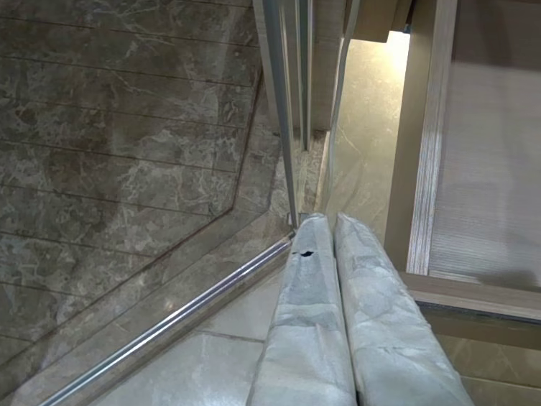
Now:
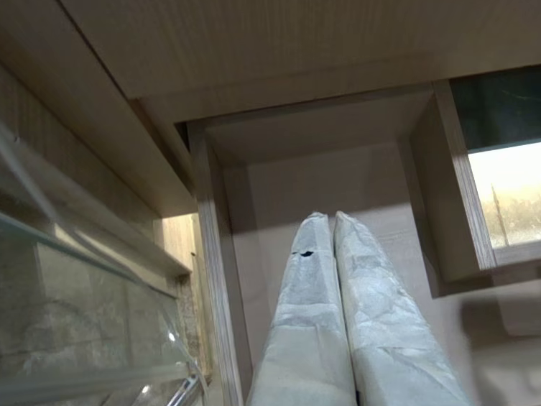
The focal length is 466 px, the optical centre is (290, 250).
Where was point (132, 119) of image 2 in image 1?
out of view
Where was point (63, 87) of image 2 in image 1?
out of view
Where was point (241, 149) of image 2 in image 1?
out of view
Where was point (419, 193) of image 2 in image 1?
out of view
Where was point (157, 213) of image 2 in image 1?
[345, 23]
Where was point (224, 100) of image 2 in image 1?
out of view
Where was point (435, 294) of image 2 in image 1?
out of view
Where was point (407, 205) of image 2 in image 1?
out of view
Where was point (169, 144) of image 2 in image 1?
out of view
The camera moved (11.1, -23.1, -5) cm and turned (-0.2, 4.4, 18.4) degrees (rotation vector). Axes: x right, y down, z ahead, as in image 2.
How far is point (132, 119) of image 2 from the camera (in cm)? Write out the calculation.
In image 1: out of view, so can't triangulate
Depth ~ 39.4 cm
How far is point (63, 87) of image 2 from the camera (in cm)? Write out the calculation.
In image 1: out of view, so can't triangulate
Depth ~ 33.7 cm
